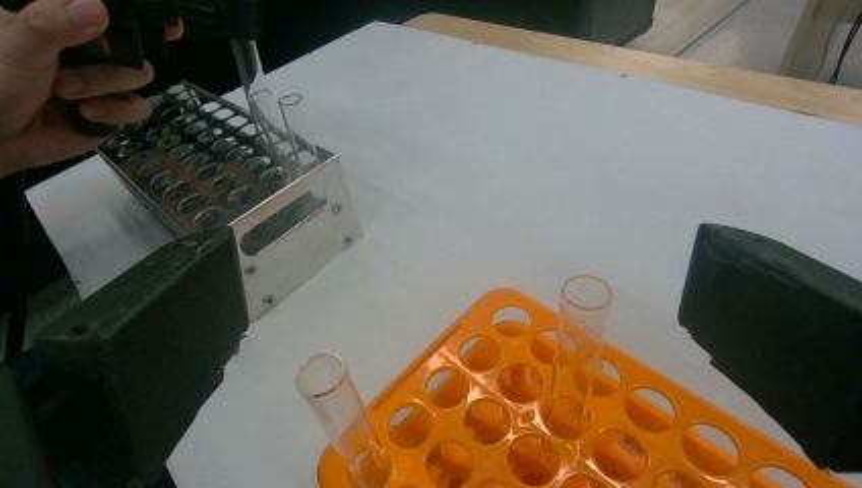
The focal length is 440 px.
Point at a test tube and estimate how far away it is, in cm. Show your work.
Position in the image: (324, 383)
Endpoints: (325, 430), (364, 413)
Size in the image = sqrt((364 - 325)^2 + (430 - 413)^2) = 43 px
Physical size: about 1.3 cm
Depth = focal length * physical size / size in the image = 440 * 1.3 / 43 = 13.3 cm
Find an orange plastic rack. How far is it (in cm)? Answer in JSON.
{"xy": [464, 436], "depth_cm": 17.4}
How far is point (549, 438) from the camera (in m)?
0.170
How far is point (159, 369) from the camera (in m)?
0.060
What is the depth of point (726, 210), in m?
0.300
